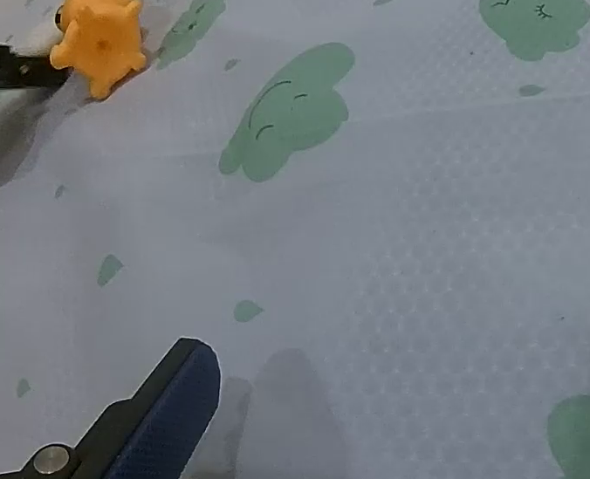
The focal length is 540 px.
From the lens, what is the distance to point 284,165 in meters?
0.180

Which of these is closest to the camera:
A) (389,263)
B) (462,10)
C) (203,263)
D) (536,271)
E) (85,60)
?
(536,271)

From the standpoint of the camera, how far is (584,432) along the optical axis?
0.096m

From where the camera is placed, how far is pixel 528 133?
0.146 m

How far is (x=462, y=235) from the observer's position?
136 mm

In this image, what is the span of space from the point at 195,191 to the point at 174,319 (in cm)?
5.1

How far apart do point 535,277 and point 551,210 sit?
20mm

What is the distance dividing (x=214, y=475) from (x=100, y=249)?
0.102 meters

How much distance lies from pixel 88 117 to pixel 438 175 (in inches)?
7.75

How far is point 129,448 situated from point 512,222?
10.5cm

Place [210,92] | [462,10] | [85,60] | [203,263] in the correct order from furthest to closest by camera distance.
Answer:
[85,60] → [210,92] → [462,10] → [203,263]

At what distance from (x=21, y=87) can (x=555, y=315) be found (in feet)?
0.972

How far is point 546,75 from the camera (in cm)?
15.6

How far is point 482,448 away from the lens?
0.104 meters

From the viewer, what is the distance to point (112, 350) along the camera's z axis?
0.165 metres

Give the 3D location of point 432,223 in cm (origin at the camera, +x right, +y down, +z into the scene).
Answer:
(3.7, -0.4, 14.2)

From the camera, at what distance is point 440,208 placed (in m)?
0.144

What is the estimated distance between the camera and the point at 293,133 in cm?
18.7

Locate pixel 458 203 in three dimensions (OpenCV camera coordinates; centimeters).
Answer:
(4.5, -1.0, 14.2)

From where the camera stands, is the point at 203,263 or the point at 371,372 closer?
the point at 371,372

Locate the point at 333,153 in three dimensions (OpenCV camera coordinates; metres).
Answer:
(0.012, -0.028, 0.173)

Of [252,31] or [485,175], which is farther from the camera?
[252,31]

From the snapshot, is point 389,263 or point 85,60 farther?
point 85,60
